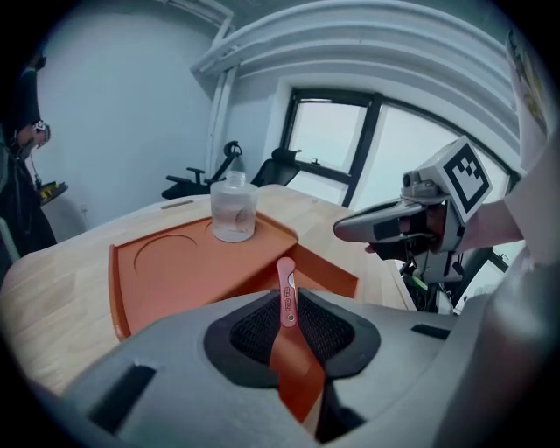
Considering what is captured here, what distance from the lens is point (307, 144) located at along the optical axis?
1320mm

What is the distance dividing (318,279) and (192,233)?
0.212 meters

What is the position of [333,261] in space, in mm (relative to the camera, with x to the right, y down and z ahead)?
(119, 87, 291)

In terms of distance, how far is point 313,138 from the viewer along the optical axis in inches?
49.64

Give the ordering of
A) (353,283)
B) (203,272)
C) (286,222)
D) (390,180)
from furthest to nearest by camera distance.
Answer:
(390,180) → (286,222) → (353,283) → (203,272)

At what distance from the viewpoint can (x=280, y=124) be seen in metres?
1.251

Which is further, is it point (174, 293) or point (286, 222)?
point (286, 222)

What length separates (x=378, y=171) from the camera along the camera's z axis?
104.5 cm

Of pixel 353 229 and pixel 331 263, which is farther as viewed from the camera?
pixel 331 263

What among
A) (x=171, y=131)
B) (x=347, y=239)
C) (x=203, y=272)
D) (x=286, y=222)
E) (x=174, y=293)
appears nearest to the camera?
(x=174, y=293)

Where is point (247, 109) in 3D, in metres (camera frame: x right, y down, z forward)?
(-0.408, -1.316, 1.216)

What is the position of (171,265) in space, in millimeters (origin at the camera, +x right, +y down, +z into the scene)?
(-119, 45, 115)

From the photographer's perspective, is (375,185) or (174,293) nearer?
(174,293)

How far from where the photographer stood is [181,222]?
292 millimetres

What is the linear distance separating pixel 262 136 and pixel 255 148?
0.147m

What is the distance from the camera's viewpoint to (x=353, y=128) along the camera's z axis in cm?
102.4

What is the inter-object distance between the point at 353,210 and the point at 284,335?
1377 mm

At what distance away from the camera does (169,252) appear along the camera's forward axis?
12.8cm

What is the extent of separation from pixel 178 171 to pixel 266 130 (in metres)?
1.257

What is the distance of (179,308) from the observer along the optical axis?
81 millimetres

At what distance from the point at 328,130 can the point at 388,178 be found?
75.8cm

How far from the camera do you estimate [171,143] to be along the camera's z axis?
1.187 meters

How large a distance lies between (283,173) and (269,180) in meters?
0.140
